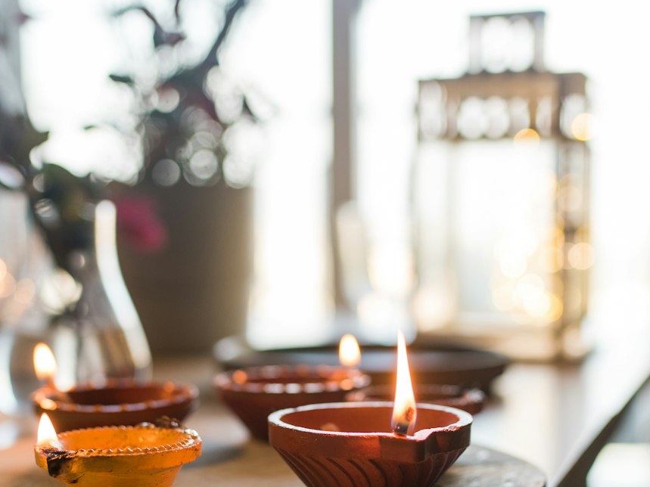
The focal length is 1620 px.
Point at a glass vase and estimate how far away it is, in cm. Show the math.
Pixel: (68, 321)
Opposite edges: (4, 411), (113, 205)
Span in the image = √((113 - 4)² + (411 - 205)²) = 233 px
Physical span ≈ 13.6 cm
Depth = focal length × physical span / span in the image = 1620 × 13.6 / 233 = 94.6 cm
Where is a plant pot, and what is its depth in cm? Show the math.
Pixel: (193, 265)
Opposite edges: (177, 352), (211, 186)
Span in the image = √((211 - 177)² + (352 - 186)²) = 169 px
Physical span ≈ 12.3 cm
Depth = focal length × physical span / span in the image = 1620 × 12.3 / 169 = 117.9 cm
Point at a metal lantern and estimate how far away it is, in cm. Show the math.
Pixel: (505, 195)
Opposite edges: (502, 15), (509, 352)
Span in the image = √((509 - 502)² + (352 - 15)²) = 337 px
Physical span ≈ 24.8 cm
Depth = focal length × physical span / span in the image = 1620 × 24.8 / 337 = 119.2 cm
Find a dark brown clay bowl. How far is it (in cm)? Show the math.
Pixel: (368, 451)
Opposite edges: (275, 449), (461, 451)
Span in the image = √((461 - 275)² + (451 - 449)²) = 186 px
Physical span ≈ 7.5 cm
Depth = focal length × physical span / span in the image = 1620 × 7.5 / 186 = 65.3 cm
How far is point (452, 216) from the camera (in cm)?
123.4
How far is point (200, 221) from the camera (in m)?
1.161
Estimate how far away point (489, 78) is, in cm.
118.4
